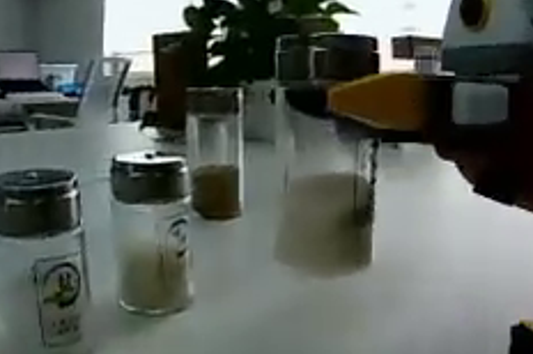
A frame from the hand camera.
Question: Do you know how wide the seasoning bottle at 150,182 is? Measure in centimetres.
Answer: 4.0

